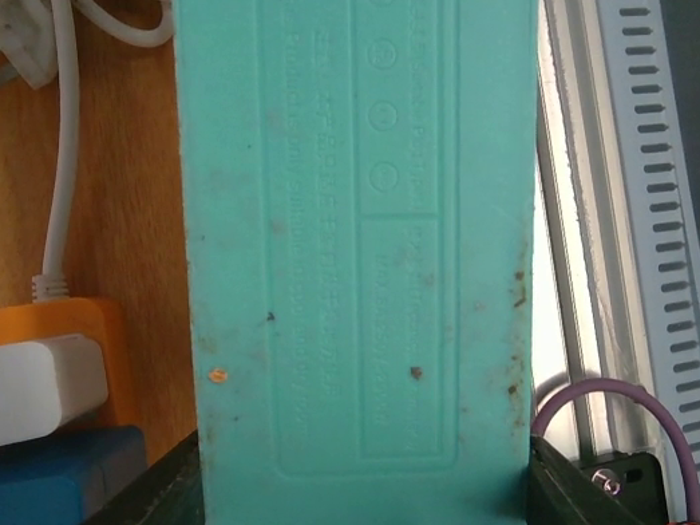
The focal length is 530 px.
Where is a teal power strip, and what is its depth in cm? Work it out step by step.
Location: (359, 93)
Endpoints: (190, 281), (528, 281)
Size in pixels = 528 - 190 = 338 px
Real size ≈ 4.8 cm
Distance = focal length × real size / size in pixels = 530 × 4.8 / 338 = 7.5 cm
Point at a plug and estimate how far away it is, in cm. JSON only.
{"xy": [16, 26], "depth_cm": 20.6}
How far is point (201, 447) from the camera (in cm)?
7.7
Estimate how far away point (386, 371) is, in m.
0.08
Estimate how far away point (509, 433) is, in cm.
7.9
